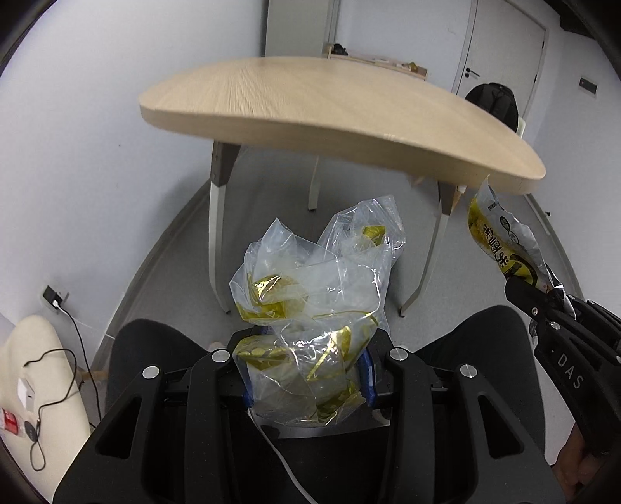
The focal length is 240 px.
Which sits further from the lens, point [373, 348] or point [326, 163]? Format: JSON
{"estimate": "point [326, 163]"}
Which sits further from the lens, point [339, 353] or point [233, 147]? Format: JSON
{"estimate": "point [233, 147]"}
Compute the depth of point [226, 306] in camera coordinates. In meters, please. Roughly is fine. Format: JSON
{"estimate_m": 0.76}
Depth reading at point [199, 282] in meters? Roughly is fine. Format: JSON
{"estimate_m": 0.83}
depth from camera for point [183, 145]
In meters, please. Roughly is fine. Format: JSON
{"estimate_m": 0.86}
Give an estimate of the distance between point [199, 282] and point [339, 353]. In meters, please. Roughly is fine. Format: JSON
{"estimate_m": 0.86}
